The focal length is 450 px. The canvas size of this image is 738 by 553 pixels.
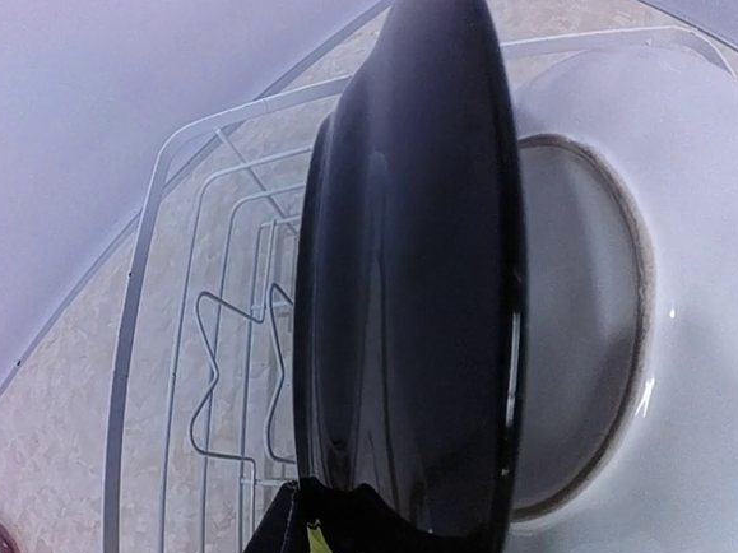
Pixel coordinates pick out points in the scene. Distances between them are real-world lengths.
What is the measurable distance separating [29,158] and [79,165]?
0.050 m

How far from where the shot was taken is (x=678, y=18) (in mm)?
306

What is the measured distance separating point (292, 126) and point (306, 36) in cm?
13.2

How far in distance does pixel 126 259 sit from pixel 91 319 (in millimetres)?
67

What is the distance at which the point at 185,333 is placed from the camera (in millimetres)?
323

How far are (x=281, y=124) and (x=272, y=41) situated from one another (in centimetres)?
10.5

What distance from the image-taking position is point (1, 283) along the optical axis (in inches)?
13.76

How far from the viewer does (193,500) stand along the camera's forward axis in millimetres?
267

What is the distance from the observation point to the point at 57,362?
36.0 centimetres

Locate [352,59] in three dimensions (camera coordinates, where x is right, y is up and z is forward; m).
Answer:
(-0.015, 0.205, 0.391)

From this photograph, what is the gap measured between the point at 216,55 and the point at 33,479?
446 mm

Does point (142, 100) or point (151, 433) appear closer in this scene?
point (151, 433)

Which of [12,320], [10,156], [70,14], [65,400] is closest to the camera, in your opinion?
[70,14]

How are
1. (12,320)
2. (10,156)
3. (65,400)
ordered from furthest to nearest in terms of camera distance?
1. (12,320)
2. (65,400)
3. (10,156)

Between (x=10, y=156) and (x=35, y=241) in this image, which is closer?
(x=10, y=156)

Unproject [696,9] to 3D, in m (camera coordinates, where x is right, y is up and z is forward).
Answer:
(0.327, 0.263, 0.307)

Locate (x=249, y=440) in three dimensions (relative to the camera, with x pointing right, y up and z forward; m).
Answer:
(-0.078, -0.107, 0.274)

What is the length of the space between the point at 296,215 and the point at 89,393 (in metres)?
0.239

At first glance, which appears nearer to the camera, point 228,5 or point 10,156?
point 10,156

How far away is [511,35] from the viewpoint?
1.134 feet

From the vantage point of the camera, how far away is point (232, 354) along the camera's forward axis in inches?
11.92

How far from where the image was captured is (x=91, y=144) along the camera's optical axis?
34.4 cm

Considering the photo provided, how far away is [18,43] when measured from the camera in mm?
240
